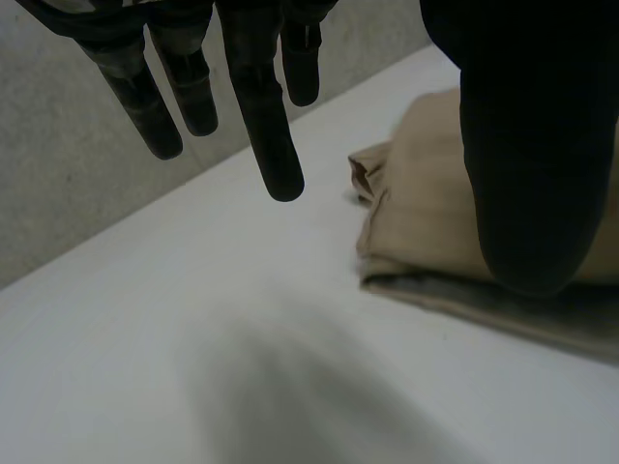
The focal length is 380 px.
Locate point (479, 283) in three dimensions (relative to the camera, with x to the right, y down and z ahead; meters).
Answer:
(0.110, 0.032, 0.246)

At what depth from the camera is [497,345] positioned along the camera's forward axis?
0.205 metres

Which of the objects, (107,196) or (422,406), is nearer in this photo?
(422,406)

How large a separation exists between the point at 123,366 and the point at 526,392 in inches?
11.41

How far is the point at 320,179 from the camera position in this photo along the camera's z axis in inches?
19.18

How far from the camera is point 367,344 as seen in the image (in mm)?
239

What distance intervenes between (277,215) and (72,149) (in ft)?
1.282

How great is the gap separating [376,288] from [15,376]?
1.161ft

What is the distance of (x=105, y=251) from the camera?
55.8 cm

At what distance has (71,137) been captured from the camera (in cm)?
59.4

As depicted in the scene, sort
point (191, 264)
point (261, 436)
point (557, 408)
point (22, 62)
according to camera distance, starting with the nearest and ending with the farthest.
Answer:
point (557, 408) < point (261, 436) < point (191, 264) < point (22, 62)

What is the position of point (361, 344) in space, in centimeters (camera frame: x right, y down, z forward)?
(3.2, 6.9, 24.0)

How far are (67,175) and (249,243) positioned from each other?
39.4 cm

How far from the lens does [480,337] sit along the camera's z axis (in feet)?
0.699

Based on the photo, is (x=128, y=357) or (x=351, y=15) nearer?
(x=128, y=357)

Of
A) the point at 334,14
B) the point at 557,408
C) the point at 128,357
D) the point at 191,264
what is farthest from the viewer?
the point at 334,14

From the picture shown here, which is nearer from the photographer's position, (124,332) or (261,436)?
(261,436)

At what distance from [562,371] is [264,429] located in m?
0.158

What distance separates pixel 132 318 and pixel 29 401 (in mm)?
100

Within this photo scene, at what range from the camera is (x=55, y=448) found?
0.260m

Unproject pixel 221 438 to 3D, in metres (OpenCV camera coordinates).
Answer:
(-0.052, 0.118, 0.219)

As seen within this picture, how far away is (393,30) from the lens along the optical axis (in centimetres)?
88.7

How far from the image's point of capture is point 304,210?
0.430 metres
